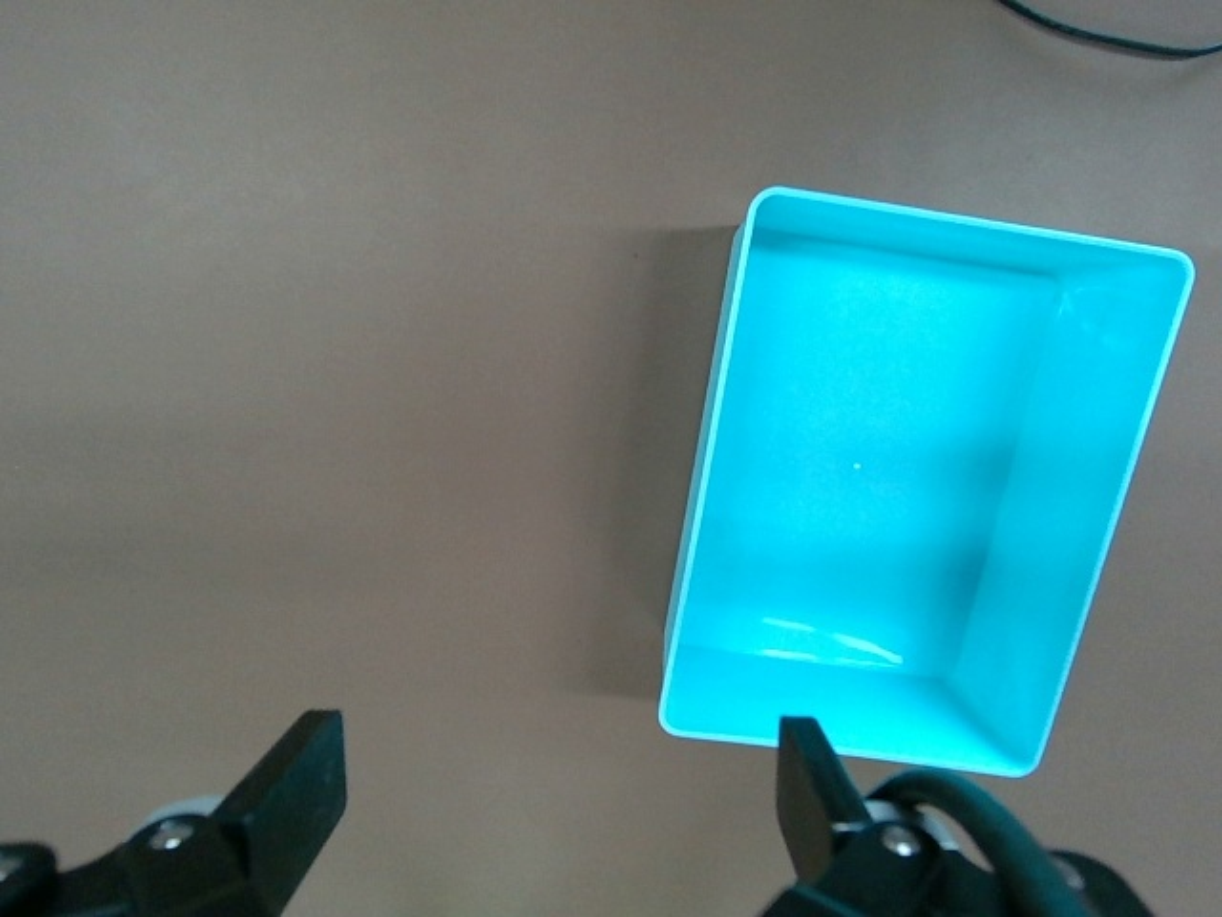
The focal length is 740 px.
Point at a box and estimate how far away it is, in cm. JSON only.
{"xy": [703, 480], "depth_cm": 42.9}
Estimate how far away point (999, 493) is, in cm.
52.2
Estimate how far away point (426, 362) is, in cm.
49.9
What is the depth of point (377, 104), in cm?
46.3
